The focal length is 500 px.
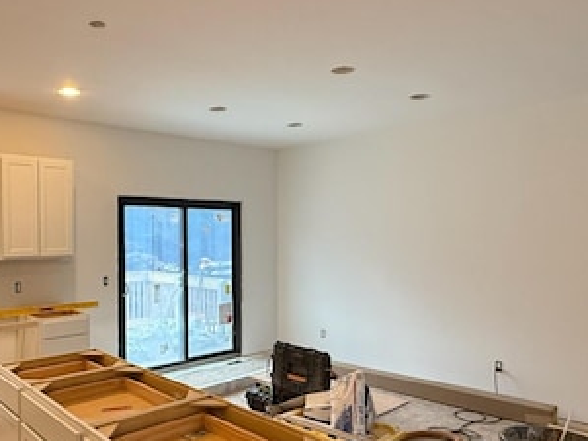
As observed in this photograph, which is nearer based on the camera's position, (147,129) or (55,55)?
(55,55)

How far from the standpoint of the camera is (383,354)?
6.14 metres

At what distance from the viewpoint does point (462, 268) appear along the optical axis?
5.61m

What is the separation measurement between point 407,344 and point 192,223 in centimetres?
294

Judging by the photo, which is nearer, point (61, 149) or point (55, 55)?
point (55, 55)

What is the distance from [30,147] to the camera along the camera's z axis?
460 cm

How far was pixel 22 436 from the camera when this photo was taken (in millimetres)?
2178

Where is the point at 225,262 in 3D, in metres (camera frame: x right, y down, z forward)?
(-1.00, 0.58, 6.67)

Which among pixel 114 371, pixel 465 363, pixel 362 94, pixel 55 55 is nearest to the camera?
pixel 114 371

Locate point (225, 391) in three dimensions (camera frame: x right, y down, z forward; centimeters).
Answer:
(-78, 183, 514)

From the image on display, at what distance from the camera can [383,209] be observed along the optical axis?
6.21 metres

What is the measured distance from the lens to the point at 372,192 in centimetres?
631

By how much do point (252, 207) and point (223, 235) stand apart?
59 cm

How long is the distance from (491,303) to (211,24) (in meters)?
4.00

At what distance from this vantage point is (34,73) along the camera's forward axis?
3493 millimetres

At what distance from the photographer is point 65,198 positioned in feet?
14.7

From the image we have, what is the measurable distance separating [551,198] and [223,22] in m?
3.62

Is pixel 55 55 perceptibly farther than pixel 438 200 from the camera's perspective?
No

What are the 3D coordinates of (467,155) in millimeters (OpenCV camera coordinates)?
(1695, -655, 5601)

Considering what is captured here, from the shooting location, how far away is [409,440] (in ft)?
13.1

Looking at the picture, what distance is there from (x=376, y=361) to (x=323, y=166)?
8.42 feet

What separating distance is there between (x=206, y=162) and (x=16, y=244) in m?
2.76

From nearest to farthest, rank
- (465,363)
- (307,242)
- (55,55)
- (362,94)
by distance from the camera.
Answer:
(55,55), (362,94), (465,363), (307,242)
